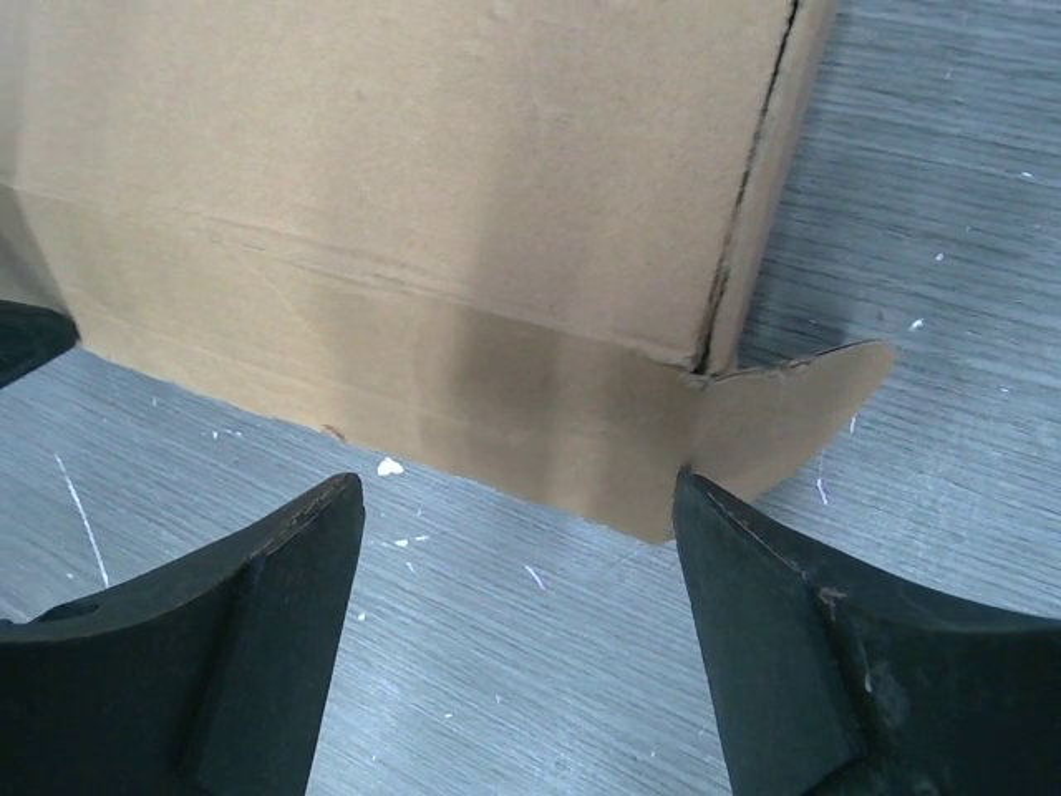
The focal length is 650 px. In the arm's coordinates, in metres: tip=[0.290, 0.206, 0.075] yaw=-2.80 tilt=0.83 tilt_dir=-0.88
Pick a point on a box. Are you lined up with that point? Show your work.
Box: pixel (455, 232)
Where the gripper would land if it went straight down: (585, 441)
Offset right in the picture ≈ -0.007 m
Offset up in the picture ≈ 0.055 m
Picture right, in the arm's axes = (cos(yaw), sin(yaw)) = (cos(-2.80), sin(-2.80)) = (-0.942, -0.335)
Picture up, in the arm's axes = (-sin(yaw), cos(yaw)) = (0.335, -0.942)
Move = offset right × picture right + offset up × picture up = -0.007 × (-0.942, -0.335) + 0.055 × (0.335, -0.942) = (0.025, -0.049) m
Target = tip + move = (0.290, 0.206) + (0.025, -0.049) = (0.315, 0.157) m
Distance to move = √(0.025² + (-0.049)²) = 0.055 m
Lined up (within 0.02 m)? 0.055 ≥ 0.02, so no
